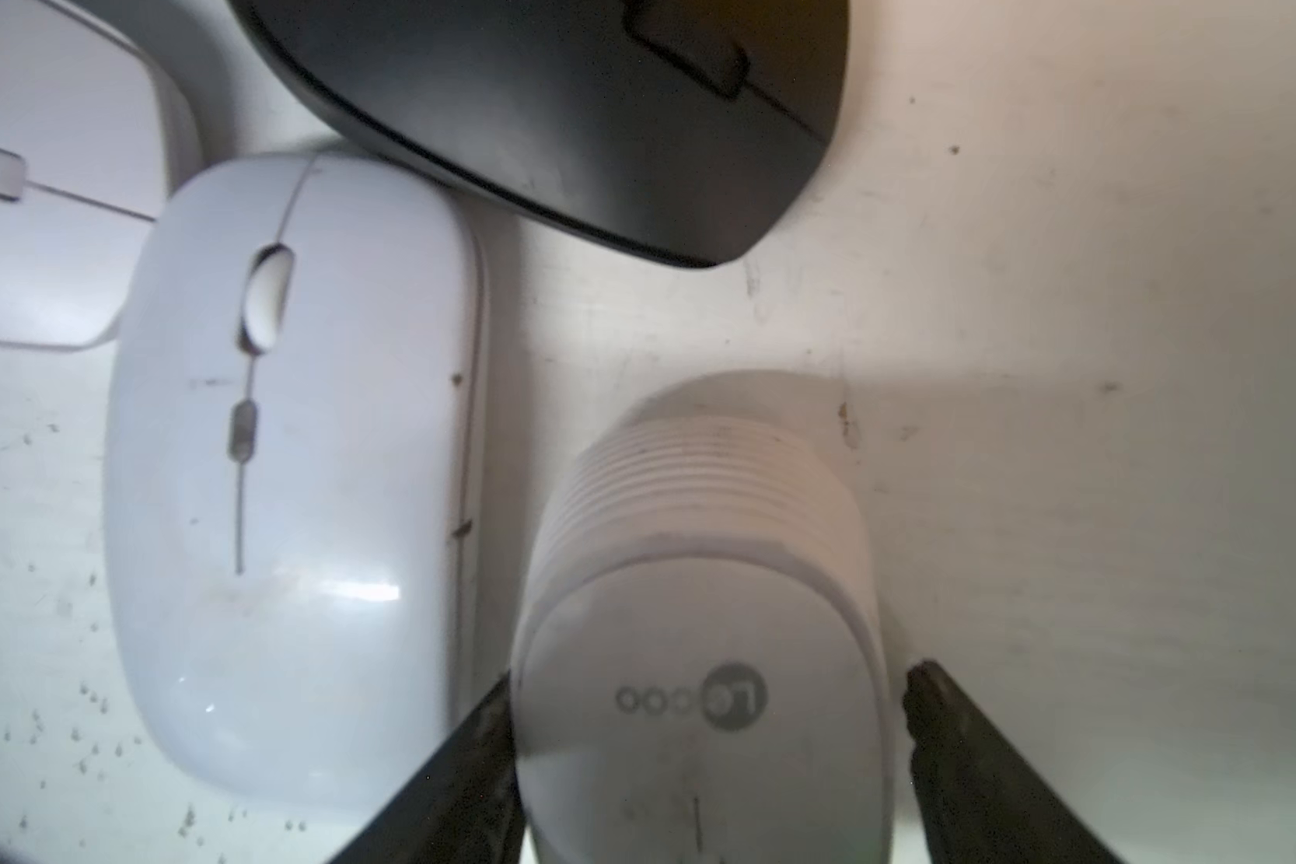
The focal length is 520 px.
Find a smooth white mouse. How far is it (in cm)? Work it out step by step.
Pixel: (291, 478)
Edge pixels: (276, 805), (308, 151)
Apparent span = √((308 − 276)² + (805 − 151)²) = 655 px
Actual span ≈ 10.2 cm
Distance from the camera = focal length × actual span / apparent span = 520 × 10.2 / 655 = 8.1 cm
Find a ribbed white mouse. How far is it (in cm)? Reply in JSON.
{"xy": [704, 616], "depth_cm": 7.1}
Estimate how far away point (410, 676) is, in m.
0.081
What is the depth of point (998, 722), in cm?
10.1
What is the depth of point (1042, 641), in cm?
9.9
